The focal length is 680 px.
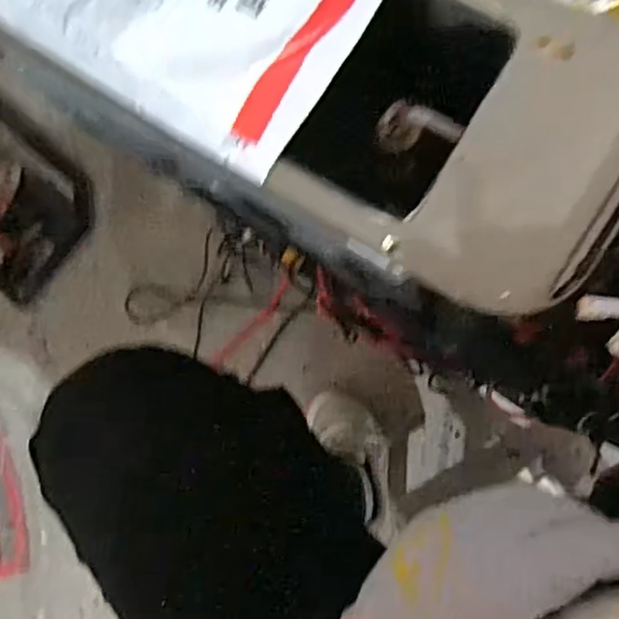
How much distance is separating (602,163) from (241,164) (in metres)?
0.168

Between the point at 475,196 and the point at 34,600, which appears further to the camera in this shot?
the point at 34,600

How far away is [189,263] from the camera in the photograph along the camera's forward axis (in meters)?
0.964

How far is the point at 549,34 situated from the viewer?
310 millimetres

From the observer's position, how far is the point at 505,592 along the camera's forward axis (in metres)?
0.226

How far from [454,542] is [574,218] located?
0.155 m

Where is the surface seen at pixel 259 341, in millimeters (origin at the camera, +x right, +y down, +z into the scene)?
(-66, 43, 927)

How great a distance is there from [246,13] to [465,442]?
2.248 ft

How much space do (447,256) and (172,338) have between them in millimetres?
718

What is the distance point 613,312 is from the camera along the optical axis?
29.0cm

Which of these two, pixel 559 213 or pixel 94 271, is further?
pixel 94 271

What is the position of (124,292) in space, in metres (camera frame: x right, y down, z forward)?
(-0.259, -0.025, 0.983)

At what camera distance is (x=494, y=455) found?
2.867 feet

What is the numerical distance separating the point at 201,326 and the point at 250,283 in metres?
0.093

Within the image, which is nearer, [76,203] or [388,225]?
[388,225]

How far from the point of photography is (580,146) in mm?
304

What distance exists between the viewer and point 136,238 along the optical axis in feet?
3.211

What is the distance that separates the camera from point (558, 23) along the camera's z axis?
0.309 meters

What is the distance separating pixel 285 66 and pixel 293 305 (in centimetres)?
62.7

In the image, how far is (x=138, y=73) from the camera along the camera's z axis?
12.83 inches

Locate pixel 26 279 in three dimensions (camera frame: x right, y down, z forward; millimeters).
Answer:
(-408, -43, 1014)
